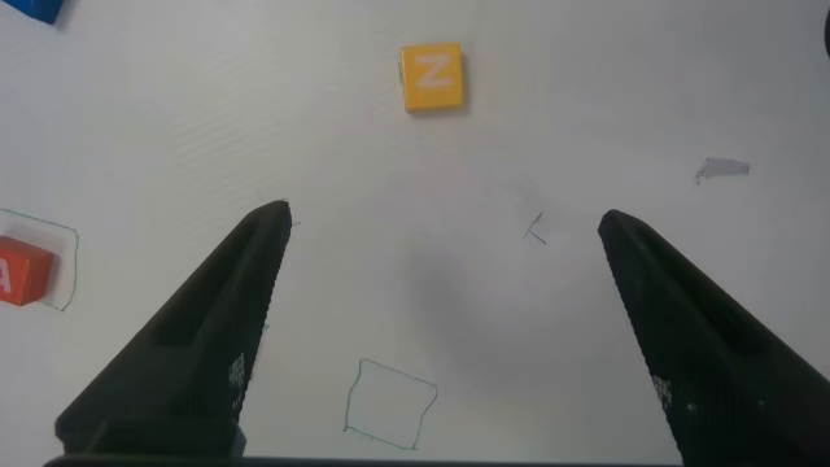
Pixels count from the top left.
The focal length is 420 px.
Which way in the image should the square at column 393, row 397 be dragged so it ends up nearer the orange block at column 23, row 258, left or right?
Left.

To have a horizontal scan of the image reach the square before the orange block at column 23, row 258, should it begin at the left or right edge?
Right.

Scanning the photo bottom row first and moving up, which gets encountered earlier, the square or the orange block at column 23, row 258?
The square.

